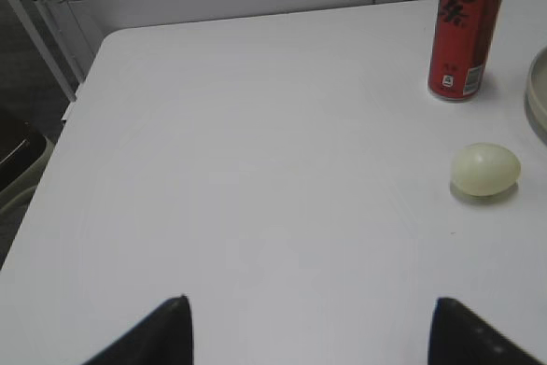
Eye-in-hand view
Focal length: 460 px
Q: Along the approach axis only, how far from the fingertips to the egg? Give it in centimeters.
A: 27.1
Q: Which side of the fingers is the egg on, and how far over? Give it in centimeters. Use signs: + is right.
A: 15.0
